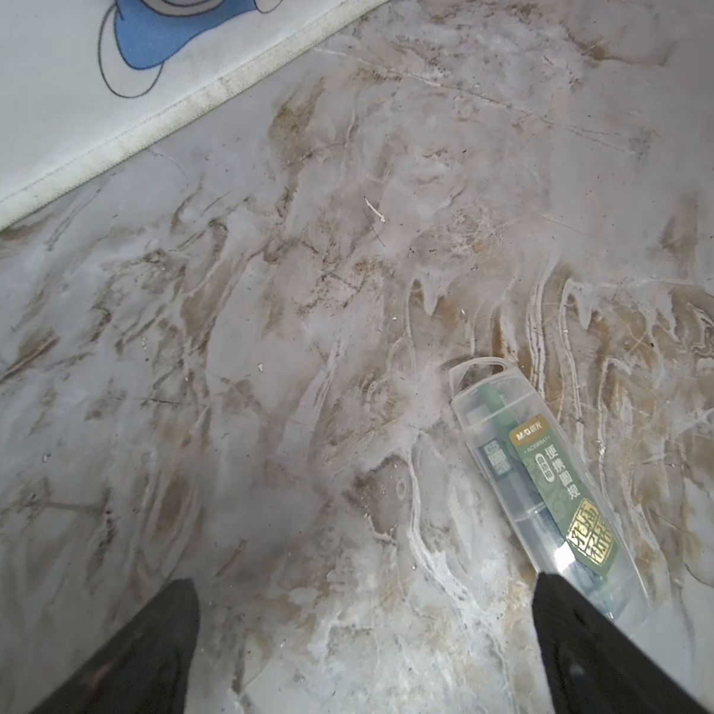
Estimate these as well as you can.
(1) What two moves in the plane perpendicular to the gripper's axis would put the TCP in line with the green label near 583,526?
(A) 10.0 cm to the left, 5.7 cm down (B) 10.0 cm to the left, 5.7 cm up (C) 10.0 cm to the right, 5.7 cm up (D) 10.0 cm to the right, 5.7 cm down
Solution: (D) 10.0 cm to the right, 5.7 cm down
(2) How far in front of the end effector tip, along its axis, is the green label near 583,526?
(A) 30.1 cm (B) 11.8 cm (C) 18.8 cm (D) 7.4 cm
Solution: (D) 7.4 cm
